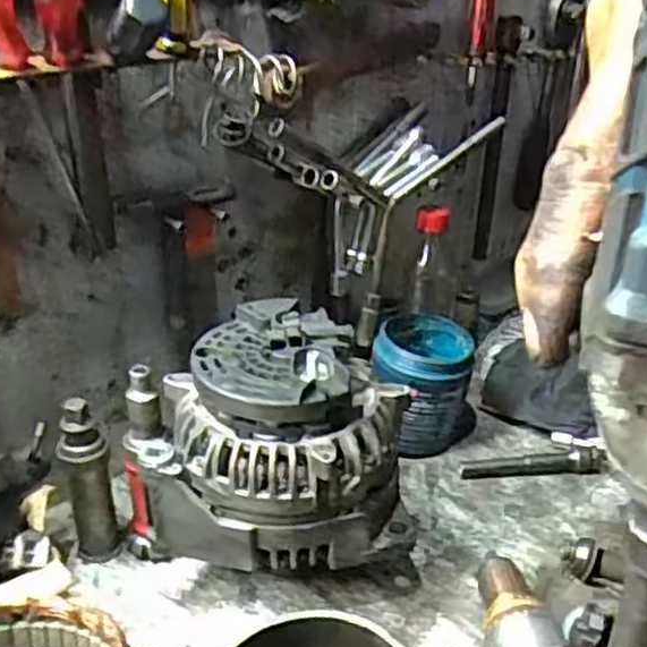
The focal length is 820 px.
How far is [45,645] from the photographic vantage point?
0.48 meters

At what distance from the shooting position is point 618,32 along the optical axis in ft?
0.61

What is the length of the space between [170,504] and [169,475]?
0.075ft

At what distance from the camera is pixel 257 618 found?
22.88 inches

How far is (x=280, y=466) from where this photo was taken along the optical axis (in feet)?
1.71

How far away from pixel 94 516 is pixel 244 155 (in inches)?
11.82

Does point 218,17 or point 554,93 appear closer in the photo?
point 218,17

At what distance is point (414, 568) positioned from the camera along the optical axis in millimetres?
621

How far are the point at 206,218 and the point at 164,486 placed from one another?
23.9cm

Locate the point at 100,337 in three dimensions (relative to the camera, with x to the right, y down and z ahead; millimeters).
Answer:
(-172, 12, 665)

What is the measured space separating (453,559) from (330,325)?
218 millimetres

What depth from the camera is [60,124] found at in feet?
1.84

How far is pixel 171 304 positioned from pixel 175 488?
0.20 m

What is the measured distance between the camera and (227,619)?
0.58 m

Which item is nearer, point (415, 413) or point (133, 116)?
point (133, 116)

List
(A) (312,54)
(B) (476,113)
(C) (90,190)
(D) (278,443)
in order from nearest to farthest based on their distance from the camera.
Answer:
(D) (278,443)
(C) (90,190)
(A) (312,54)
(B) (476,113)

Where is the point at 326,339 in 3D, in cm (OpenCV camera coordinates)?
(0.3, 1.1, 54.6)

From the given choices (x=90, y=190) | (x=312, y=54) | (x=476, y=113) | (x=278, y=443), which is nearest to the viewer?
(x=278, y=443)

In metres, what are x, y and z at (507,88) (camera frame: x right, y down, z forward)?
(0.195, -0.248, 0.869)

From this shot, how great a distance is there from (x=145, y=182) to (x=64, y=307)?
11.0 cm

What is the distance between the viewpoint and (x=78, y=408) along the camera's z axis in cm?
58.3

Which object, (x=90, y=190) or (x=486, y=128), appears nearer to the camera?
(x=90, y=190)

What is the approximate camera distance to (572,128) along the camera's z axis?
18.7 centimetres
